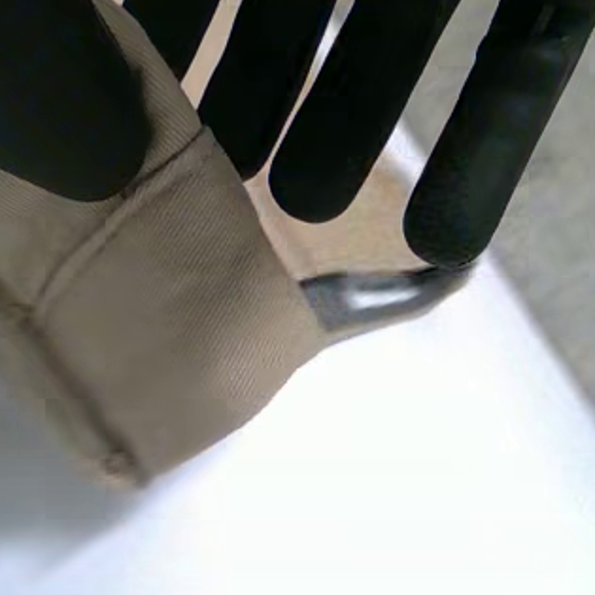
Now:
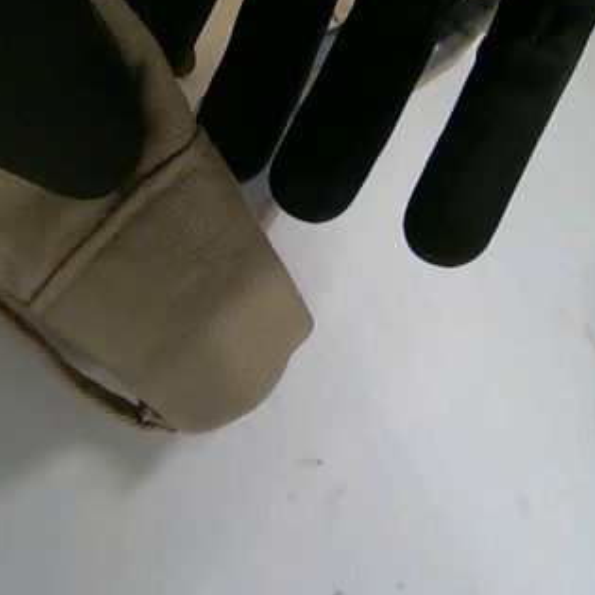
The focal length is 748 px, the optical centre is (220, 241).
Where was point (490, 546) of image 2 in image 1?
out of view
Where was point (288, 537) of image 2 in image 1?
out of view
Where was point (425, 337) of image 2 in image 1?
out of view
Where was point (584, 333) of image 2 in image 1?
out of view
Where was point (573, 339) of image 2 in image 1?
out of view
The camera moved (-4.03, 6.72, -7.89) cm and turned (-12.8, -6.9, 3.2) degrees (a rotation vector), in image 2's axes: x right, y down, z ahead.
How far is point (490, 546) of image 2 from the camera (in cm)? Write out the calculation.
Match in image 1: out of view, so can't triangulate
Depth ≈ 23.0 cm
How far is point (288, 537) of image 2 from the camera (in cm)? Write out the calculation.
Match in image 1: out of view, so can't triangulate
Depth ≈ 18.5 cm
